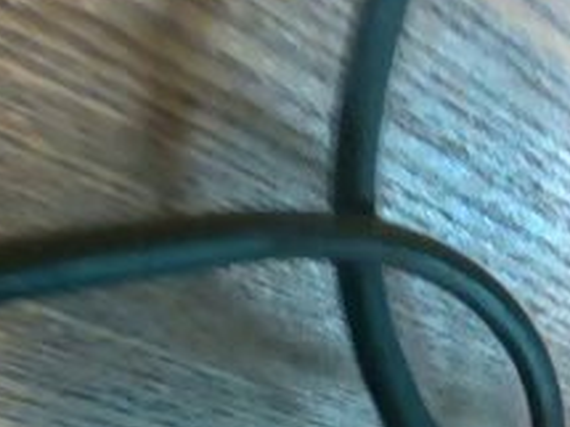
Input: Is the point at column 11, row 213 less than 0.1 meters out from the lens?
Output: yes
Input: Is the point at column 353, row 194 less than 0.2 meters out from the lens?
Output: yes
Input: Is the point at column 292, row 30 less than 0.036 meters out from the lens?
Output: no
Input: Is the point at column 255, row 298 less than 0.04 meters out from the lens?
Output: no
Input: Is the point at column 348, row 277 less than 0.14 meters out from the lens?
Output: yes
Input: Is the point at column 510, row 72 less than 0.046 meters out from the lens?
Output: no
